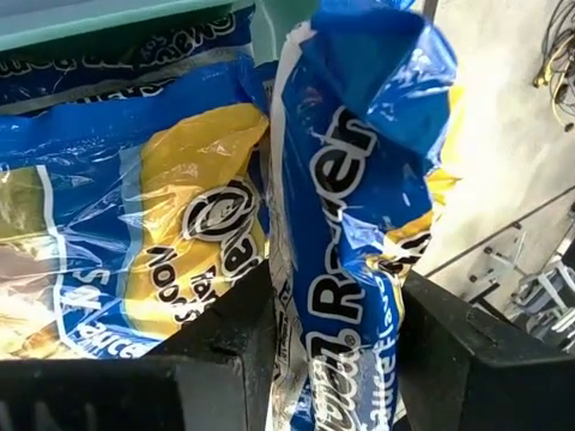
**Which is farther away in this picture, the blue-yellow Maruchan packet located at (342, 180) or the point at (186, 217)?**
The point at (186, 217).

**How do the point at (264, 17) and the point at (516, 80) compare, which is closer to the camera?**
The point at (264, 17).

**Which object has the greater depth, the point at (490, 182) or the point at (421, 316)?**
The point at (490, 182).

**Seen from the camera, which is farther off, the point at (358, 273) or the point at (525, 316)?**
The point at (525, 316).

**If I drew a straight line from the point at (525, 316) to the blue-yellow Maruchan packet located at (342, 180), how long would it be?**
About 419.0 cm.

